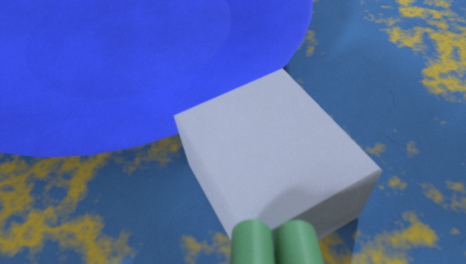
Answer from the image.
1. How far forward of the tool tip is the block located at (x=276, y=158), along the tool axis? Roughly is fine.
~3 centimetres.
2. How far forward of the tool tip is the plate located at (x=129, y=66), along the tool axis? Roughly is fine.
~13 centimetres.
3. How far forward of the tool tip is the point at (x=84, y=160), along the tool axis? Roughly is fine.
~7 centimetres.
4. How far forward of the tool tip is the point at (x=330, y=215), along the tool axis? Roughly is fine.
~2 centimetres.
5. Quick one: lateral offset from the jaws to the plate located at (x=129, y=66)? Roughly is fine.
Left 8 centimetres.
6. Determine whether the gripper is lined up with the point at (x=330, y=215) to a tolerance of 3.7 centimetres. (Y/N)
Y.
